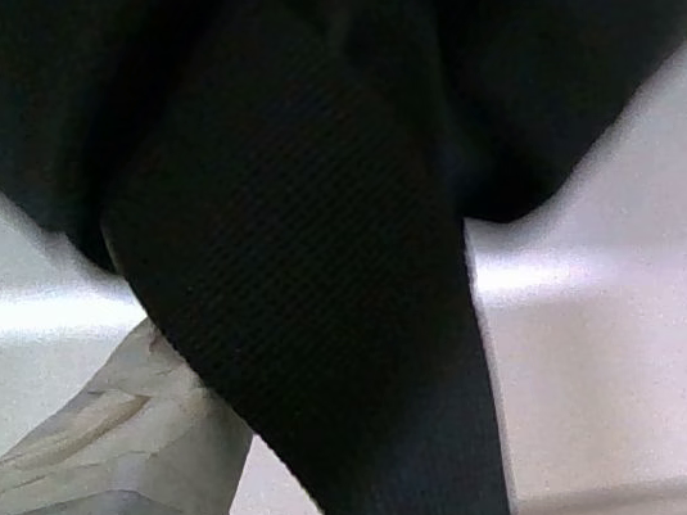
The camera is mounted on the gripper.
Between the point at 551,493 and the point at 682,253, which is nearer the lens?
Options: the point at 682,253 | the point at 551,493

the point at 682,253

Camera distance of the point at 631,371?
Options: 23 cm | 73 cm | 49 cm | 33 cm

73 cm

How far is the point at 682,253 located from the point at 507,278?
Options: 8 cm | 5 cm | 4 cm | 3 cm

5 cm

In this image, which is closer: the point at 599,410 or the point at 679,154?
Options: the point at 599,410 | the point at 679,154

the point at 679,154

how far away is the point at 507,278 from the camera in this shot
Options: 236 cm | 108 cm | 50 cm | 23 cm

23 cm

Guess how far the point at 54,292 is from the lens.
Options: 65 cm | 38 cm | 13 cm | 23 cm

23 cm

